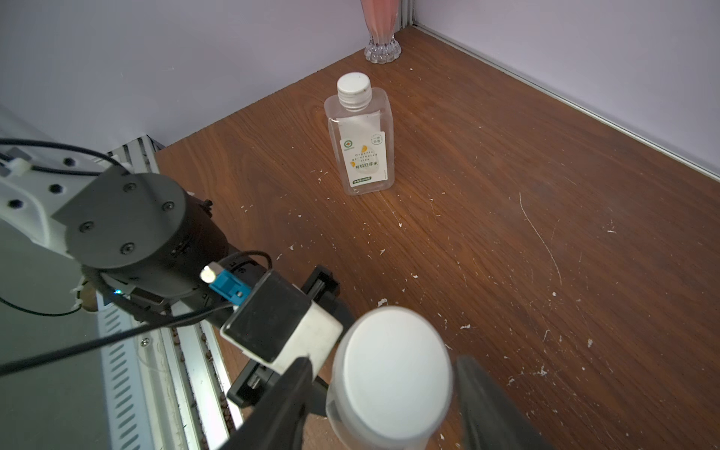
The vector from the point at <353, 351> to the square bottle @ <360, 148> has a length of 289 millimeters.
The point at <271, 53> and the point at <297, 153> differ in depth, and the closer of them is the point at <297, 153>.
The point at <177, 270> lies at a distance from the point at <103, 97> of about 520 millimeters.
The camera's distance to the square bottle @ <360, 148> comes out to 338 millimeters.
In terms of distance to the camera, between the point at <353, 351> and the point at <103, 97> the larger belongs to the point at <103, 97>.
Measured point to point, the point at <431, 243> and the point at <297, 153> are 301 millimeters apart.
